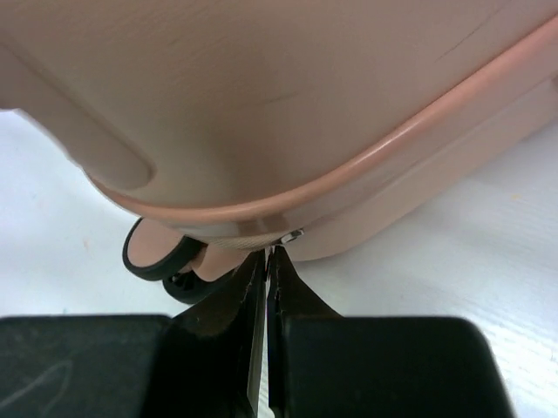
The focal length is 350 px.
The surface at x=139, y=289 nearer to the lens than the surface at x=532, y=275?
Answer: No.
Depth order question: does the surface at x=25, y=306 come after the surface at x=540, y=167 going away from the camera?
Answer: Yes.
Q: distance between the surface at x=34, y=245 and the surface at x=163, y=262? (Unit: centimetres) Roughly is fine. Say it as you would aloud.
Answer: Twenty-two centimetres.
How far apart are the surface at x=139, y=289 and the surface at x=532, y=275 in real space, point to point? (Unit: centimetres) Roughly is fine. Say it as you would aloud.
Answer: Twenty-five centimetres.
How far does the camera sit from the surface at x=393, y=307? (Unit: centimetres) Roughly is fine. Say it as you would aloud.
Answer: Nineteen centimetres.
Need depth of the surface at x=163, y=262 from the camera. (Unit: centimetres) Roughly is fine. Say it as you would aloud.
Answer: Seventeen centimetres.
